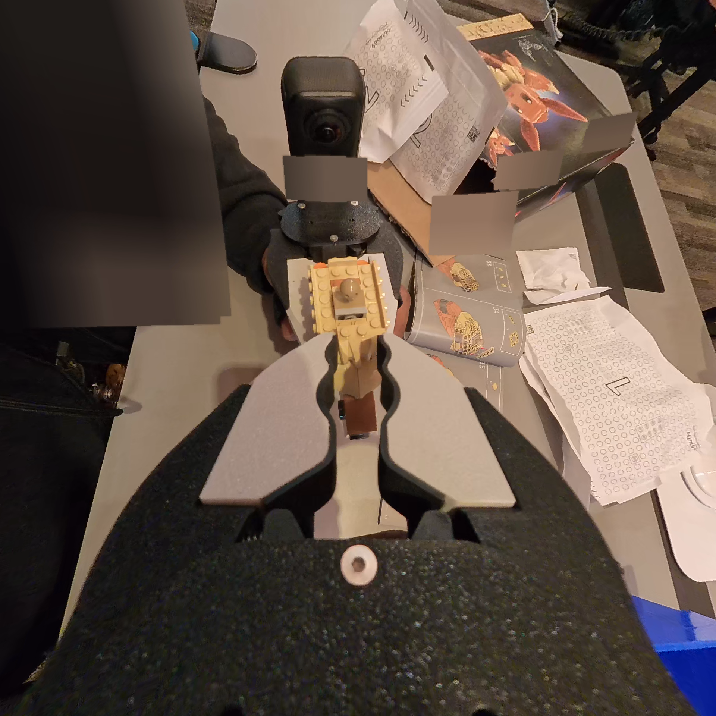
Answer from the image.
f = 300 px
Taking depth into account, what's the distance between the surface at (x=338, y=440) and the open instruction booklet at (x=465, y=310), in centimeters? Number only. 19.3
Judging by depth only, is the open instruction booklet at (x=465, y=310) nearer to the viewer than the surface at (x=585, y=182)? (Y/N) Y
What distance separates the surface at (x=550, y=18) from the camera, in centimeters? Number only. 228.8
